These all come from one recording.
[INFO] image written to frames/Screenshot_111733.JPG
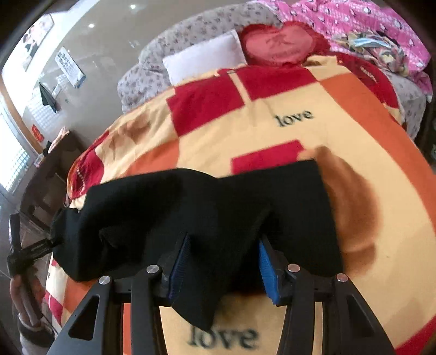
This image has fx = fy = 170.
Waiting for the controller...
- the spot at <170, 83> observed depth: 718 mm
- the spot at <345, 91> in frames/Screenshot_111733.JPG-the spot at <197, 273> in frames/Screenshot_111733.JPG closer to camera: the spot at <197, 273> in frames/Screenshot_111733.JPG
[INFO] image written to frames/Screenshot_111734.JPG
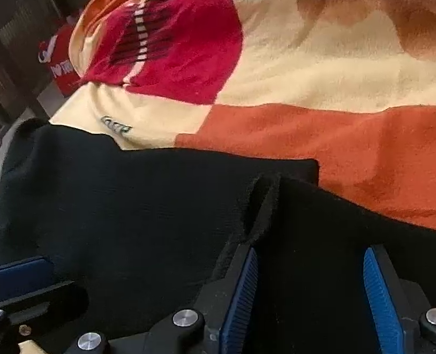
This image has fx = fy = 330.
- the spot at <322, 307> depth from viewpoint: 115 mm
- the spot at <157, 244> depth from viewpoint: 174 mm
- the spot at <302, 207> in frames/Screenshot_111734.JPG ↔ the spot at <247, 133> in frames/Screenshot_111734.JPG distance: 108 mm
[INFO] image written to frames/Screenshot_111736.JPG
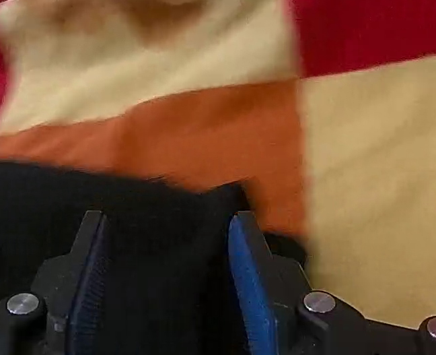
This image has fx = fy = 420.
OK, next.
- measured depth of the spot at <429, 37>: 224 mm
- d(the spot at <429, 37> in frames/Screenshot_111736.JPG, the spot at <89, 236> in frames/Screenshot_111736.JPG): 227 mm
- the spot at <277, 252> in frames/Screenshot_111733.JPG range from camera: 89 mm
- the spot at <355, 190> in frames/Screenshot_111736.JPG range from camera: 209 mm
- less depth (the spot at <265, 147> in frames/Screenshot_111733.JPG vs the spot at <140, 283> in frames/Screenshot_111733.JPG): the spot at <140, 283> in frames/Screenshot_111733.JPG
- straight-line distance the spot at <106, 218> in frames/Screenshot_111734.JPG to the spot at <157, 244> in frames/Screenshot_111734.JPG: 46 mm
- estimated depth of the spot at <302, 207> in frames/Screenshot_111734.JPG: 122 mm
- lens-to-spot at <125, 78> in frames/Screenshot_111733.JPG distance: 737 mm
